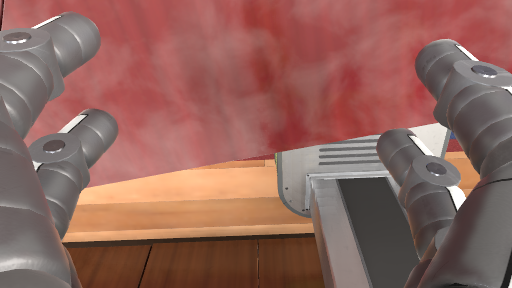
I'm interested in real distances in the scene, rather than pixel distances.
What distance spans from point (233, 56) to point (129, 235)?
1.335 metres

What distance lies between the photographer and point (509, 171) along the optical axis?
6.7 centimetres

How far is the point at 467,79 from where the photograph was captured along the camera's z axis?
0.098 meters

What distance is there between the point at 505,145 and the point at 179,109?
311 millimetres

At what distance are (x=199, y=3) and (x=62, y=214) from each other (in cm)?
24.7

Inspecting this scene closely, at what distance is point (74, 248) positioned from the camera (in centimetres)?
138.7

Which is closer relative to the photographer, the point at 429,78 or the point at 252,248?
the point at 429,78

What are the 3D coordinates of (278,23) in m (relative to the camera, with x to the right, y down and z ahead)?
(0.019, -0.104, 0.318)

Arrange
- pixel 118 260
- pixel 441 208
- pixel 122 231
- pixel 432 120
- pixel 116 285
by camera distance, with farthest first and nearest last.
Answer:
pixel 122 231 > pixel 118 260 > pixel 116 285 > pixel 432 120 > pixel 441 208

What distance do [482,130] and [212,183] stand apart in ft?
4.249

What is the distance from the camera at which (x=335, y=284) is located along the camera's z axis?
2.367 ft

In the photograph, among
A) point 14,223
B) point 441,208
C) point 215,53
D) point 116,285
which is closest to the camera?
point 14,223

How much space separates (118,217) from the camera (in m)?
1.439

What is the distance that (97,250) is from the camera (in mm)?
1372

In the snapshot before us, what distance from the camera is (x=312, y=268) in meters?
1.255

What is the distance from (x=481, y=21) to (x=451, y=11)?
0.029 meters

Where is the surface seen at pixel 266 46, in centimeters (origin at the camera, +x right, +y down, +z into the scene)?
(0.9, -8.7, 32.8)

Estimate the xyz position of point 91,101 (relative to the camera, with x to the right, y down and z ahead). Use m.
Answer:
(-0.159, -0.041, 0.355)

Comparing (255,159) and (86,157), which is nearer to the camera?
(86,157)

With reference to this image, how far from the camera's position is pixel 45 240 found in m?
0.052

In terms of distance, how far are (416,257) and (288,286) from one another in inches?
21.20

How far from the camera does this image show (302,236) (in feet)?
4.821
